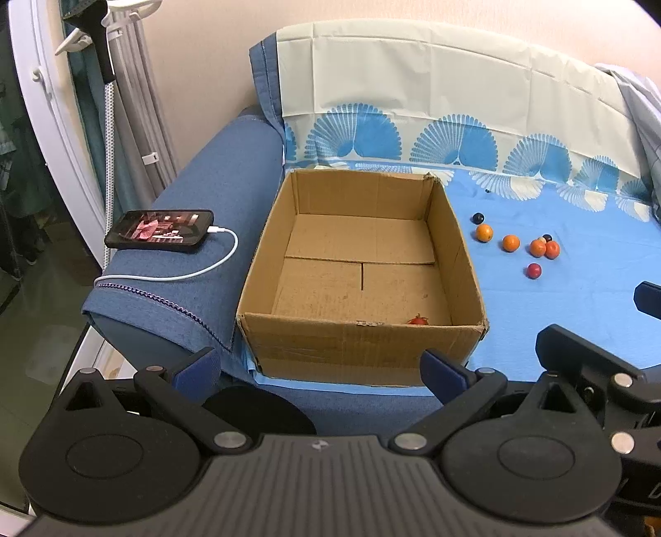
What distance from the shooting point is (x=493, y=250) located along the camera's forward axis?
22.05 inches

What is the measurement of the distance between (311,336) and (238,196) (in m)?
0.286

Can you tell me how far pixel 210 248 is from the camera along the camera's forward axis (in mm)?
376

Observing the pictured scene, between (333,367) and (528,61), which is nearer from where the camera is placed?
(333,367)

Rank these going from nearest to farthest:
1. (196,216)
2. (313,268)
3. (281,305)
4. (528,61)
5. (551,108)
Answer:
(196,216), (281,305), (313,268), (528,61), (551,108)

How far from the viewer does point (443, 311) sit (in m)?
0.436

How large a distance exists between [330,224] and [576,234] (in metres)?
0.628

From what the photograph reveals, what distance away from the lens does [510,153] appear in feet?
2.393

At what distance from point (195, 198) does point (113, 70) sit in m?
0.503

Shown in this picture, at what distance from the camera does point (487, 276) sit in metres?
0.518

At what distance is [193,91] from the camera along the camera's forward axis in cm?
84.9

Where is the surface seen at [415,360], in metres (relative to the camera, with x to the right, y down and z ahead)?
(0.110, 0.100, 0.342)

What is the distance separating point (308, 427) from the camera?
1.196 feet

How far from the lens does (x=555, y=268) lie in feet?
1.673

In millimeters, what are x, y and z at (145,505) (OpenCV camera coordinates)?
(-31, 40, 35)

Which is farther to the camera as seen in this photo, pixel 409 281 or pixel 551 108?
pixel 551 108

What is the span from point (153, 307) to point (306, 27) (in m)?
0.758

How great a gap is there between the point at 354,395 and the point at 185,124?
105.2 centimetres

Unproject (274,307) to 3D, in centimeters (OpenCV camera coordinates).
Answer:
(-7.1, 4.7, 45.7)

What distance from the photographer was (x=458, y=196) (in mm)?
694

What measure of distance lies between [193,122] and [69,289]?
80.0cm

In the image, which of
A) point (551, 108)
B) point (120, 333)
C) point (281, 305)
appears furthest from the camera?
point (551, 108)

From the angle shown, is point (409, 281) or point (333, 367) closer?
point (333, 367)
